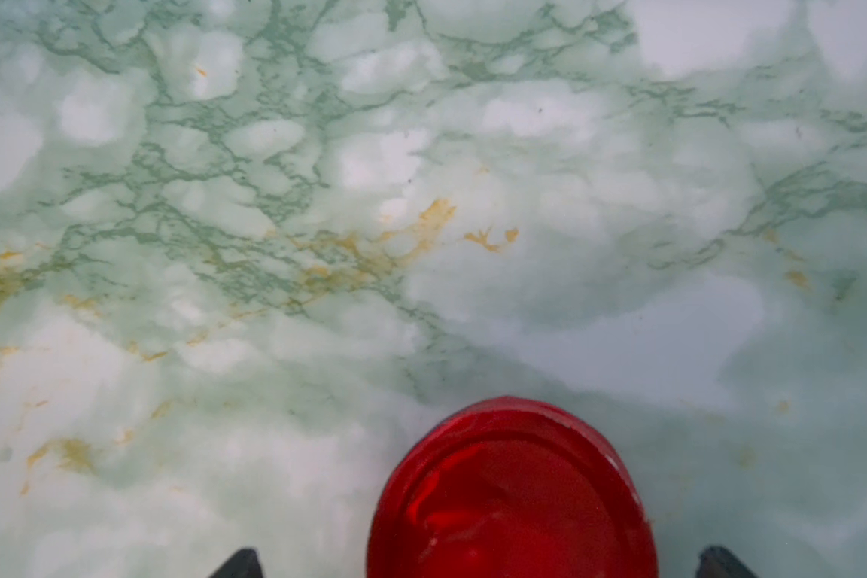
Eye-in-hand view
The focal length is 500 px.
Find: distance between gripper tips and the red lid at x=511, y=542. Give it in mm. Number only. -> 10
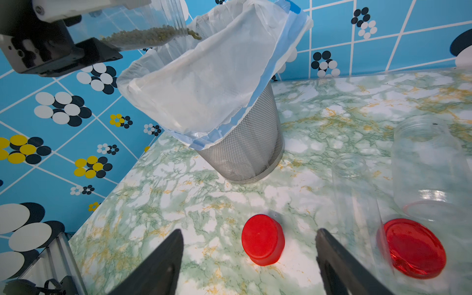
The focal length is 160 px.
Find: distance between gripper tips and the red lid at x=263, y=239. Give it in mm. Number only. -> 195
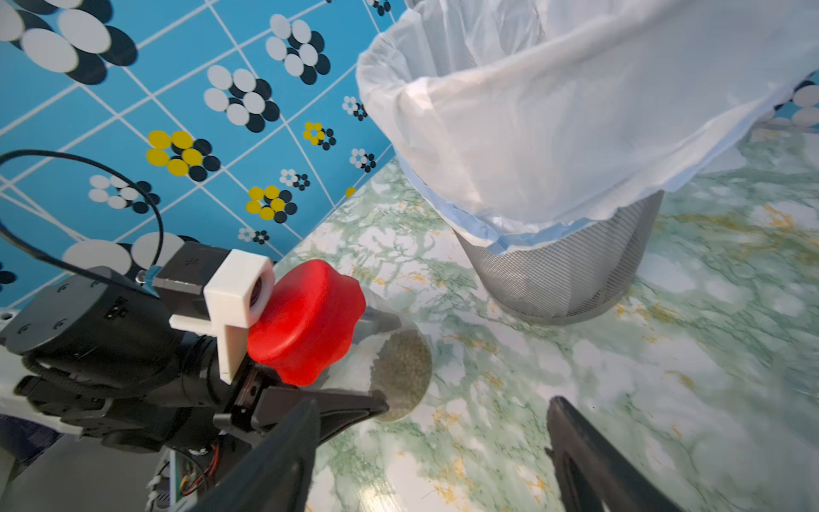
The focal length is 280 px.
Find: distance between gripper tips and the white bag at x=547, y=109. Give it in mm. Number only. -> 125
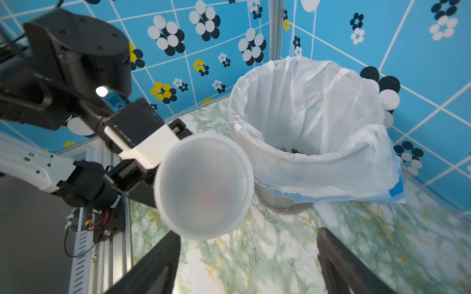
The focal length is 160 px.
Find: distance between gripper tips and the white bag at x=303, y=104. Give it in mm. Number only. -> 338
